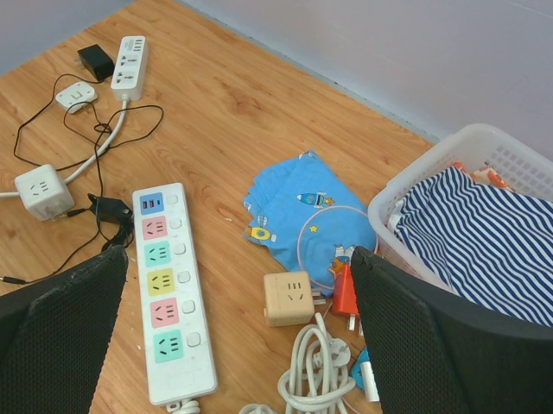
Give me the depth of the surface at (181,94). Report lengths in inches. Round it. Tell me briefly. From the lens, the surface at (181,94) is about 28 inches away.
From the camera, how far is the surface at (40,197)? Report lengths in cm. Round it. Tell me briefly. Seen from the camera, the surface at (40,197) lies at a depth of 51 centimeters.
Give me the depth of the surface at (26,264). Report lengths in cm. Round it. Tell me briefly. The surface at (26,264) sits 52 centimeters from the camera.
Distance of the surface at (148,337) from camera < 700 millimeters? Yes
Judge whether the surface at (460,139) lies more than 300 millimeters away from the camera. Yes
